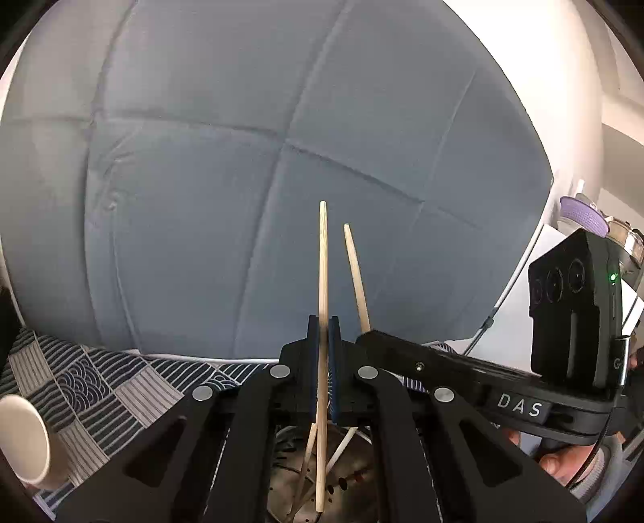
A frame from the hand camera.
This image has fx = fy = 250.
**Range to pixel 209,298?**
27.1 cm

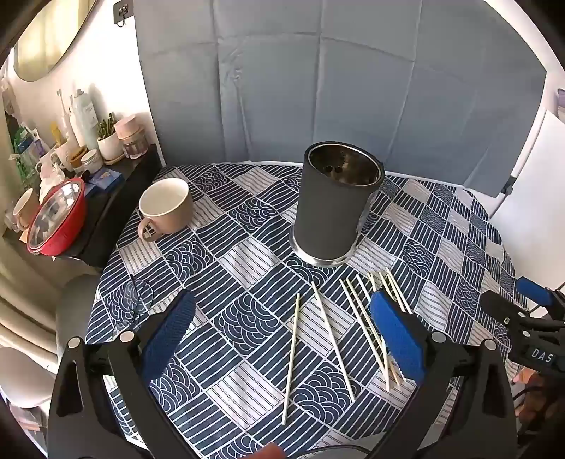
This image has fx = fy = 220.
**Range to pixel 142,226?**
30.4 cm

